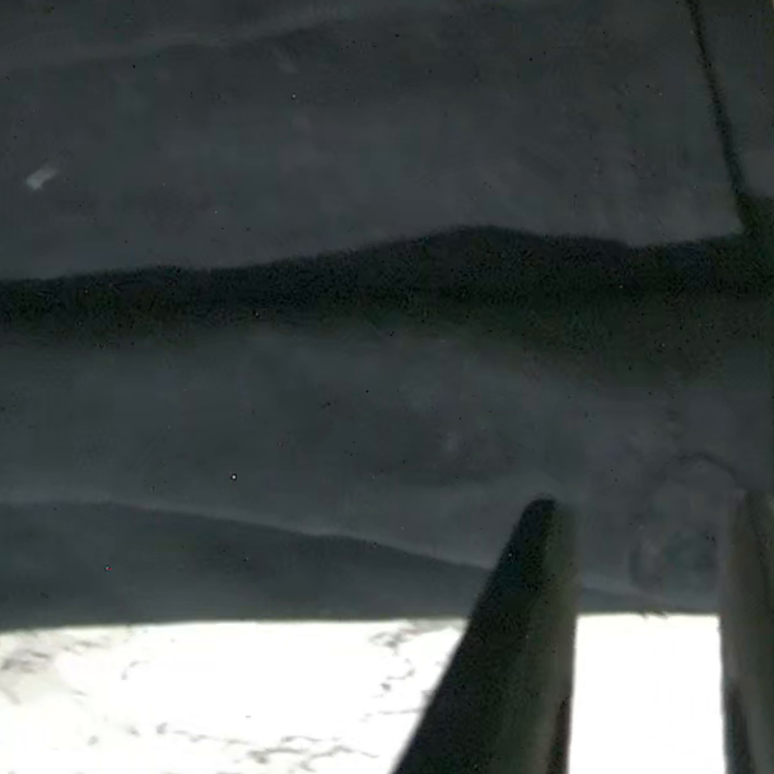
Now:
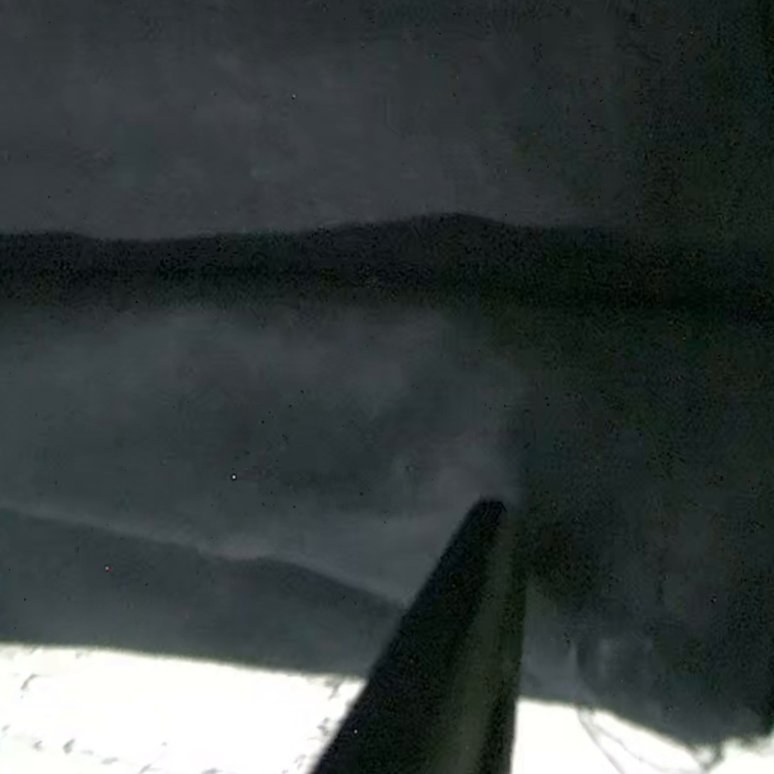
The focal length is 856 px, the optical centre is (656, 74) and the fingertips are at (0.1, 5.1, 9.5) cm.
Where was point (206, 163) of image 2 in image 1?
[282, 200]
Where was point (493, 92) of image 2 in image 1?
[506, 130]
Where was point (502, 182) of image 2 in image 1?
[516, 199]
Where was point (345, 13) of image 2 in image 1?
[391, 77]
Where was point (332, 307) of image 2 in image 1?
[387, 315]
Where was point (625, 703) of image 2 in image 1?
[675, 591]
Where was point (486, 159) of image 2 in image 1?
[504, 182]
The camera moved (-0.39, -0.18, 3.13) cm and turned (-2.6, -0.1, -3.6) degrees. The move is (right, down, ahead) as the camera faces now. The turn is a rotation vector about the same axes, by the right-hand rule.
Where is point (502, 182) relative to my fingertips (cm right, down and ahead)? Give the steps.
Match in image 1: (516, 199)
Lens distortion: small, but non-square pixels can throw off triangulation
Depth ≈ 9.9 cm
Right of the camera = (x - centre x) · depth / focal length = (502 - 656) · 9.9 / 856 = -1.8 cm
Down from the camera = (y - centre y) · depth / focal length = (182 - 74) · 9.9 / 856 = 1.2 cm
Offset = (right, down, depth) - fingertips = (-1.8, 1.2, 9.9) - (0.1, 5.1, 9.5) = (-1.9, -3.9, 0.4) cm
Between the fingers? no
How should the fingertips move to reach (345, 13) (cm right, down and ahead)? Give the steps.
Match in image 1: (391, 77)
Lens distortion: small
Without the rotation = (391, 77) rotated by (2.6, 0.1, 3.6) degrees = (394, 22)
Shift in x = 394 - 345 = 49 px
Pixels from centre = 394 - 656 = -262 px
Depth = (focal length · move right - pixels from centre · move ahead) / shift = (856 · (-0.39) - (-262) · 3.13) / 49 = (-333.84 - (-820.06)) / 49 = 486.22 / 49 = 9.9 cm
Right of the camera = (x - centre x) · depth / focal length = (345 - 656) · 9.9 / 856 = -3.6 cm
Down from the camera = (y - centre y) · depth / focal length = (13 - 74) · 9.9 / 856 = -0.7 cm
Offset = (right, down, depth) - fingertips = (-3.6, -0.7, 9.9) - (0.1, 5.1, 9.5) = (-3.7, -5.8, 0.4) cm
Between the fingers? no
